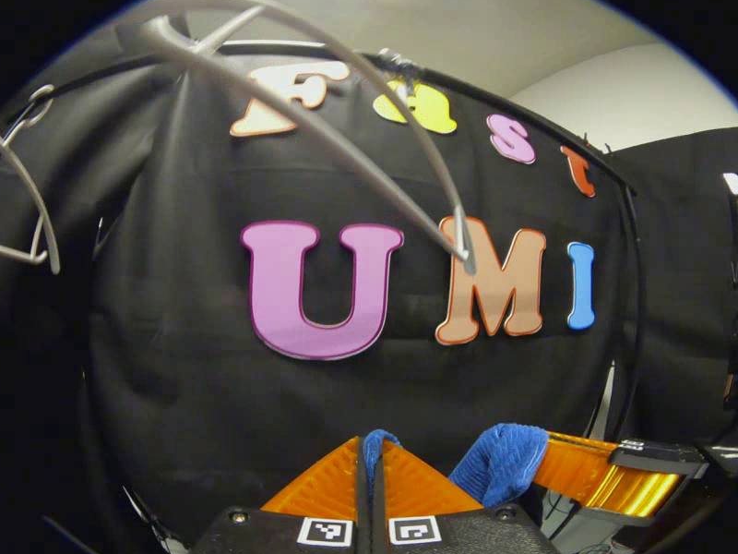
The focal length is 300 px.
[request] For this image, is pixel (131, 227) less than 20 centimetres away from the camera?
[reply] no
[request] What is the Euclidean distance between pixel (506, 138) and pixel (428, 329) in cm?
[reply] The distance of pixel (506, 138) from pixel (428, 329) is about 68 centimetres.
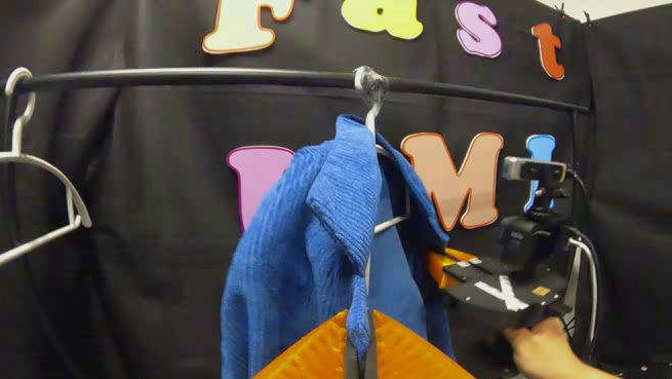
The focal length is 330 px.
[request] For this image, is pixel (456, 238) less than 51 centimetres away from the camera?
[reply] no
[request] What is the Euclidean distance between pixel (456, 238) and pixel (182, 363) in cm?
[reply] The distance of pixel (456, 238) from pixel (182, 363) is about 81 centimetres.
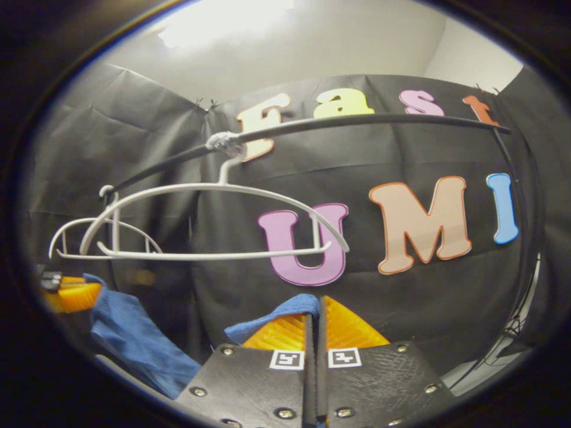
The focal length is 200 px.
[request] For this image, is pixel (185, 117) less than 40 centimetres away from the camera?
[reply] no
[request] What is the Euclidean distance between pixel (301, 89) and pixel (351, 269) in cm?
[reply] The distance of pixel (301, 89) from pixel (351, 269) is about 92 centimetres.
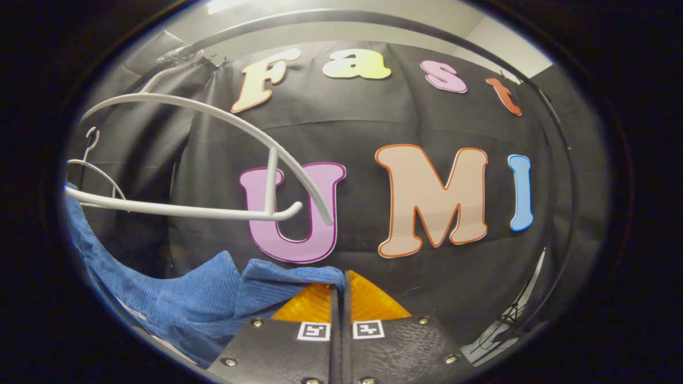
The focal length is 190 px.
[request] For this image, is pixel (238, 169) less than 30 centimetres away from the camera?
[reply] no
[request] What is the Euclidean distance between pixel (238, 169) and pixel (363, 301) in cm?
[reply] The distance of pixel (238, 169) from pixel (363, 301) is about 54 centimetres.
